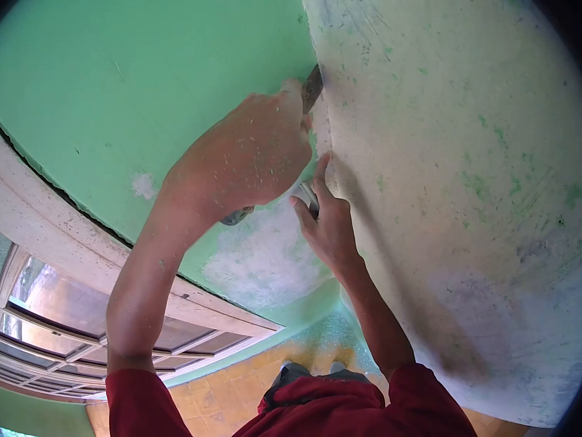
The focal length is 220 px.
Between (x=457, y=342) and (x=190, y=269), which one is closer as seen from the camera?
(x=457, y=342)

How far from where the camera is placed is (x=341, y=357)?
1234mm

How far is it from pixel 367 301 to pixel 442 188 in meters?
0.21

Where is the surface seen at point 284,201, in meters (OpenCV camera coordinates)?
(-0.011, -0.027, 0.360)

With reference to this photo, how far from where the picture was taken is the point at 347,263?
1.001 feet

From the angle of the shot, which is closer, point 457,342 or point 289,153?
point 289,153

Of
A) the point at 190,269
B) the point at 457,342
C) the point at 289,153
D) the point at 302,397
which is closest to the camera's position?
the point at 289,153

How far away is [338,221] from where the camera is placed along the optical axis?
11.82 inches

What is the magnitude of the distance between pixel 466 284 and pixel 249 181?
9.18 inches

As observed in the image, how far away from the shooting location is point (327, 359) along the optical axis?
4.081ft

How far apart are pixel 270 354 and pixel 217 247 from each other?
51.14 inches

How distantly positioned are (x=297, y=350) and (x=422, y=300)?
127.6 centimetres

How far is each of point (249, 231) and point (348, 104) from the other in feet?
0.81

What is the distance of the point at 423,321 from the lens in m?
0.30

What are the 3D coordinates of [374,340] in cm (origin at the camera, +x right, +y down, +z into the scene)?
(14.6, 20.5, 32.2)

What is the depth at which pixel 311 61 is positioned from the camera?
196 mm

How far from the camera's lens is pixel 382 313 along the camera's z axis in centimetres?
32.2

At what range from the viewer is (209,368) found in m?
1.24

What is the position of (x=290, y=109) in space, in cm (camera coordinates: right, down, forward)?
(0.0, -7.5, 14.0)

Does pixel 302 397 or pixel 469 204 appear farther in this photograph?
pixel 302 397

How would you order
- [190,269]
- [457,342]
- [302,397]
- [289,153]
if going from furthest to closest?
1. [302,397]
2. [190,269]
3. [457,342]
4. [289,153]

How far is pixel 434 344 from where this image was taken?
28.9 cm

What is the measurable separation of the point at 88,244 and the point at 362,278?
0.39 metres
